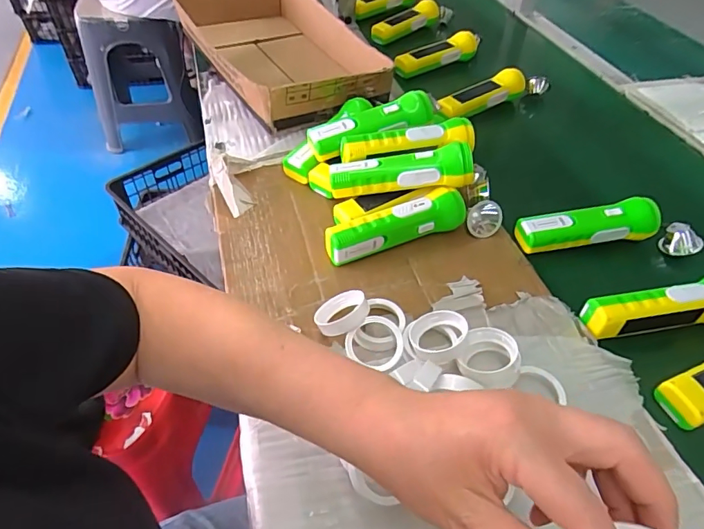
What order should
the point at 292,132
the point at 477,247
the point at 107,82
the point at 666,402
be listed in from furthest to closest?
the point at 107,82 > the point at 292,132 > the point at 477,247 > the point at 666,402

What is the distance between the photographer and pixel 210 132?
0.653 metres

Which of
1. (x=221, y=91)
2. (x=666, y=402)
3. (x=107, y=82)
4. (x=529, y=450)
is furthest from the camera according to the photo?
(x=107, y=82)

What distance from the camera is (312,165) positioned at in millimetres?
579

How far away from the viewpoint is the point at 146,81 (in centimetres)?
178.2

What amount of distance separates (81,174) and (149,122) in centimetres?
29.4

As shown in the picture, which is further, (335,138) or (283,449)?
(335,138)

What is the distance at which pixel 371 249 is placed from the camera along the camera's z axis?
50.0cm

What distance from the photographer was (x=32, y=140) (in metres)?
1.580

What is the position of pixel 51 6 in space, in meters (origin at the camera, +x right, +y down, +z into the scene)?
(-0.919, -0.788, 1.429)

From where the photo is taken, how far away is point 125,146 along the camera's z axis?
1665 millimetres

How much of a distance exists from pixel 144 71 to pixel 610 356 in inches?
71.80

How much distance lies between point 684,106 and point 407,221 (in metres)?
0.493

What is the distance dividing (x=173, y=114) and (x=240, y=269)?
127.0cm

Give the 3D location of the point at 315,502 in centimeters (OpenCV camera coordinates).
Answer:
(-2.7, 17.5, 34.3)

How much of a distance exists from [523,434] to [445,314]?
0.241 m

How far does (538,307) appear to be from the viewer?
472 millimetres

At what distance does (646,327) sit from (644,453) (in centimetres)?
29.6

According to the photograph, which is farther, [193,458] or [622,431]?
[193,458]

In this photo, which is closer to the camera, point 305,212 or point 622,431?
point 622,431

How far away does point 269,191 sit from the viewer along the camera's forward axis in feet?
1.902

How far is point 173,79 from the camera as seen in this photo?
147.5 cm

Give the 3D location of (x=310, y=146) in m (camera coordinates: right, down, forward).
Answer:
(-0.050, -0.143, 0.565)
